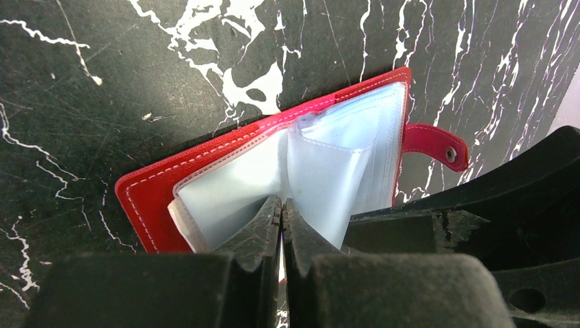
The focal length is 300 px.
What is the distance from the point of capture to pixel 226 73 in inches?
4.33

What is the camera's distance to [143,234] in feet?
0.36

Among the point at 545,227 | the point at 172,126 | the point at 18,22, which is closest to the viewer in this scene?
the point at 18,22

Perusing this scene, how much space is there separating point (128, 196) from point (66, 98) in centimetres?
3.7

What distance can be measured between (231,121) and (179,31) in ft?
0.12

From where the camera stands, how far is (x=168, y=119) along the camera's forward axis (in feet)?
0.34

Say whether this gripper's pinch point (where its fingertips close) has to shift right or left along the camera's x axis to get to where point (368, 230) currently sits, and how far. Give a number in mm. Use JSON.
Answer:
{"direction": "right", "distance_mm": 48}

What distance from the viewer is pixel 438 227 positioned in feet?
0.48

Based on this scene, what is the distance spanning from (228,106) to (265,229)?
1.97 inches

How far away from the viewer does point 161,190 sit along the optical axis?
0.11 m

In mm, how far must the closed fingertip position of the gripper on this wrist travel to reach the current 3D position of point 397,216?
61

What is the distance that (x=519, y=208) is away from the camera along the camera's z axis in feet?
0.43

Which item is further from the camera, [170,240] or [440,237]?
[440,237]

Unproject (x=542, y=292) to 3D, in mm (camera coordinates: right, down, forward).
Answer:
(85, 41, 96)

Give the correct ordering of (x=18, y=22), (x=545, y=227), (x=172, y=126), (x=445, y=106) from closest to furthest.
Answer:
1. (x=18, y=22)
2. (x=172, y=126)
3. (x=545, y=227)
4. (x=445, y=106)

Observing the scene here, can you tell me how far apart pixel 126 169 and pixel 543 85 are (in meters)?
0.44

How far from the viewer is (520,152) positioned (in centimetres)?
40.2

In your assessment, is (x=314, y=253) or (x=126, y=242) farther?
(x=126, y=242)

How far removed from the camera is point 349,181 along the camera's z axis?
0.15m

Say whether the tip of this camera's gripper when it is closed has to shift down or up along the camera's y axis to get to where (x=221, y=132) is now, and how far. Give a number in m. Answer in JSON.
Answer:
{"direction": "up", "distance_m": 0.031}

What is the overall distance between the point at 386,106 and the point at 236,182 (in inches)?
3.39

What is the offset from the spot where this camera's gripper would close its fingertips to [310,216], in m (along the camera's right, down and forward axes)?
(0.016, 0.008, 0.005)

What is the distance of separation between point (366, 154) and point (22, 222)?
142 millimetres

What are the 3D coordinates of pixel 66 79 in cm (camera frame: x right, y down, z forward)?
(-6.2, -2.5, 8.3)

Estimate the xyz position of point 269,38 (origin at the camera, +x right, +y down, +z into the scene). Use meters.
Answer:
(-0.006, -0.050, 0.115)

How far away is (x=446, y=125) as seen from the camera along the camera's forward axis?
0.23 meters

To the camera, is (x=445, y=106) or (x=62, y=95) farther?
(x=445, y=106)
